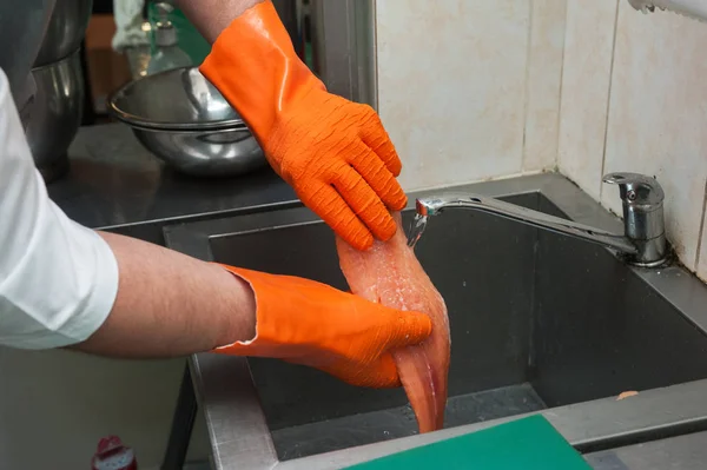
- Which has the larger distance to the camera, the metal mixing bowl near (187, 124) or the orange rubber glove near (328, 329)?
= metal mixing bowl
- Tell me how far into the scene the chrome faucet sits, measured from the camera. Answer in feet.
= 4.8
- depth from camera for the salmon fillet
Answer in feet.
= 4.6
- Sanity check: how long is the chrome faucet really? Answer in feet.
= 0.9
